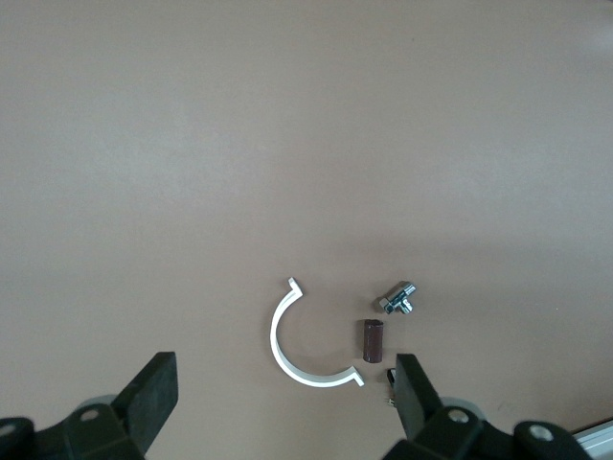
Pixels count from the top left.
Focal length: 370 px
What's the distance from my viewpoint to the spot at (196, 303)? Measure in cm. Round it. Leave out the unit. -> 57
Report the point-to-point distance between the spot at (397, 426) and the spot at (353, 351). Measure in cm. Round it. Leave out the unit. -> 15
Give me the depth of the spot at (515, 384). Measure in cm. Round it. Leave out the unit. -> 61
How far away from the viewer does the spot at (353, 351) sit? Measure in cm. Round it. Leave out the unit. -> 59
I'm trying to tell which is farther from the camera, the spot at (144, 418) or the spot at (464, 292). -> spot at (464, 292)
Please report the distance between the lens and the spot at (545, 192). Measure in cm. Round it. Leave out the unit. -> 58
